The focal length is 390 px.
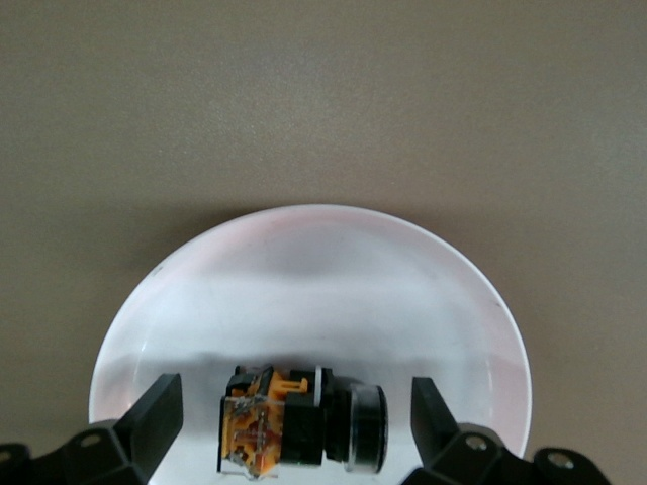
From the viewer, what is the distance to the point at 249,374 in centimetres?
16.5

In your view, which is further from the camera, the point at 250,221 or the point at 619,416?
the point at 619,416

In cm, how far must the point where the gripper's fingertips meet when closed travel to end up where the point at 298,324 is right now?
2.6

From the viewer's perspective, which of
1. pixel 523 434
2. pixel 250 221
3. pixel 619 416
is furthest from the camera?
pixel 619 416

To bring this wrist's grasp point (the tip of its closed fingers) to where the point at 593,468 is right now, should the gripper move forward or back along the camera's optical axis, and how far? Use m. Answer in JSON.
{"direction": "back", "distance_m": 0.069}

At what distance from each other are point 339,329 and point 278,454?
0.06 metres

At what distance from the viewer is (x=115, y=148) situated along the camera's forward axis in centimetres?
15.8

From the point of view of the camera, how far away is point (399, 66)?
0.16 metres

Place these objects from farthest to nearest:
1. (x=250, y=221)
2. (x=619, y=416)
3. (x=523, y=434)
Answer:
(x=619, y=416) → (x=523, y=434) → (x=250, y=221)

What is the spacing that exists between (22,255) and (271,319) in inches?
4.21

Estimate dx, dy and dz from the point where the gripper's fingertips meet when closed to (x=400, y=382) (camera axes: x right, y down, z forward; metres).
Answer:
(0.046, 0.005, 0.018)

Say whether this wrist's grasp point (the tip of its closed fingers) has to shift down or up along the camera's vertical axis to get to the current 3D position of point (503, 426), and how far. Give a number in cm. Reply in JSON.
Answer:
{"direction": "down", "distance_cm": 2.2}

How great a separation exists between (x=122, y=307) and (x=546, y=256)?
0.595ft

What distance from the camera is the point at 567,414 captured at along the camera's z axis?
7.56 inches

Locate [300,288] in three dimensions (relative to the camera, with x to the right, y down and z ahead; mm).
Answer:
(-11, 19, 170)

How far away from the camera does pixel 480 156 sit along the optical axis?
169mm

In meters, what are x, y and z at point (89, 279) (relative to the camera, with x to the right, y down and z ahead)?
(-0.101, 0.015, 0.165)

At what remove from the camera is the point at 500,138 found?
16.8 centimetres

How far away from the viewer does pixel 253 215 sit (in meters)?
0.14

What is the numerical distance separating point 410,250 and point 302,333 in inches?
2.38

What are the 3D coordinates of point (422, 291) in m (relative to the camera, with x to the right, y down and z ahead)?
(0.042, 0.021, 0.171)

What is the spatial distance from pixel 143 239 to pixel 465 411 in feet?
0.54

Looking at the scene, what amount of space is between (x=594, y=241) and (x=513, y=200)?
0.149ft

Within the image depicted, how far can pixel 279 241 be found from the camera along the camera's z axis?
161 millimetres

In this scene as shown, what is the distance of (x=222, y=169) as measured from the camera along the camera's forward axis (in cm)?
16.2

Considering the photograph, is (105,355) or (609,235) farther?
(609,235)
